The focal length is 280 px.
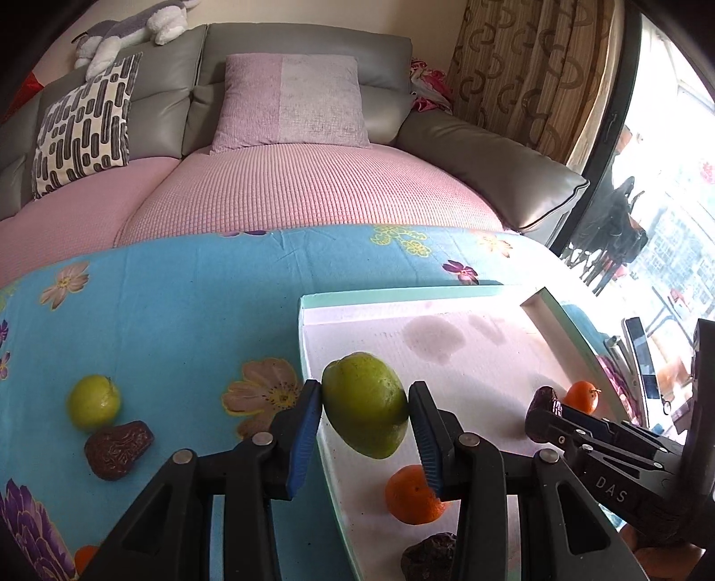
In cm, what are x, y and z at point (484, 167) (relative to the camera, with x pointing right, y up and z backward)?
(30.5, 36.9, -56.5)

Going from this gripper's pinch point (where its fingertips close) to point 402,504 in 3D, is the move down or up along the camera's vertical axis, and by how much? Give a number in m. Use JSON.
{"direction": "down", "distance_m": 0.063}

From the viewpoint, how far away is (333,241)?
0.304 metres

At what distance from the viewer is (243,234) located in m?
0.289

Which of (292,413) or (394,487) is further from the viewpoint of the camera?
(394,487)

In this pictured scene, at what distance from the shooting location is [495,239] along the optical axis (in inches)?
16.06

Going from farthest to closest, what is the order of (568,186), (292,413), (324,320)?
(568,186) → (324,320) → (292,413)

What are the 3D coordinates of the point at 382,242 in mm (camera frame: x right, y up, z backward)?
(25, 87, -321)

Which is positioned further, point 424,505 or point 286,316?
point 286,316

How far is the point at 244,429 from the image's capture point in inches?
6.02

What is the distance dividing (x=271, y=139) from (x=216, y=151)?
135 millimetres

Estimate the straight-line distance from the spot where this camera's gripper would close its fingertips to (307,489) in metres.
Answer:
0.075

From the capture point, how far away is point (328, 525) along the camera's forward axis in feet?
0.399

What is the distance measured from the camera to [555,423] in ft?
0.453

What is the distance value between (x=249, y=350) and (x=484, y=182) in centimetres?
63.2

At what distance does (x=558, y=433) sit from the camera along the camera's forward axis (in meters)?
0.130

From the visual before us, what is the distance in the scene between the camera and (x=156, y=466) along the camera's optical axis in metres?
0.116

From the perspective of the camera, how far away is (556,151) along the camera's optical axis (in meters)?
0.565

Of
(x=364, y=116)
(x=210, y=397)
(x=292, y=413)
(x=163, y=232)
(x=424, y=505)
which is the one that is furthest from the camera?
(x=364, y=116)

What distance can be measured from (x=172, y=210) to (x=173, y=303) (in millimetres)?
216

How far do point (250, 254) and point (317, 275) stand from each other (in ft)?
0.252

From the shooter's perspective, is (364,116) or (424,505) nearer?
(424,505)

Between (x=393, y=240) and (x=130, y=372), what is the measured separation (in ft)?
1.021

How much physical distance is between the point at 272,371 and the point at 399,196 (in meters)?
0.373

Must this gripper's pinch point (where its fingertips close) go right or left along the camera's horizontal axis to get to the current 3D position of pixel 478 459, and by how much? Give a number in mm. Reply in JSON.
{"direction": "right", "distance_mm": 33}

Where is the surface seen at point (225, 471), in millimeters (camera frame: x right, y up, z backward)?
(-40, -45, -63)

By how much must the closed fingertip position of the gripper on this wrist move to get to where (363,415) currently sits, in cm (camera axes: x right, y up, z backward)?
(0.1, -0.4, 2.9)
